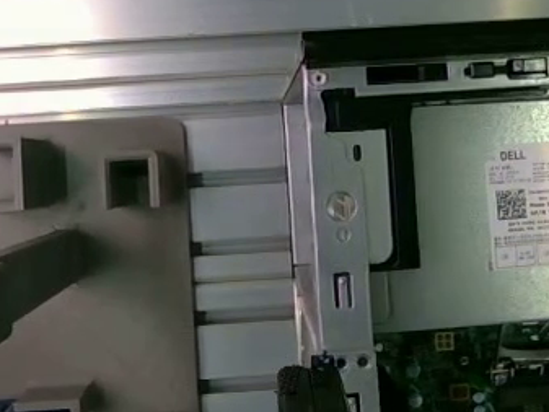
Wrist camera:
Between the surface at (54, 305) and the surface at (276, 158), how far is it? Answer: They're about 15.2cm apart.
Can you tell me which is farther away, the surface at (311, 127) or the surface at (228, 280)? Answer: The farther one is the surface at (228, 280).
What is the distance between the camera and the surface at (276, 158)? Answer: The depth is 37.7cm.
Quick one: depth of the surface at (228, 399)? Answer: 38.4cm or so.
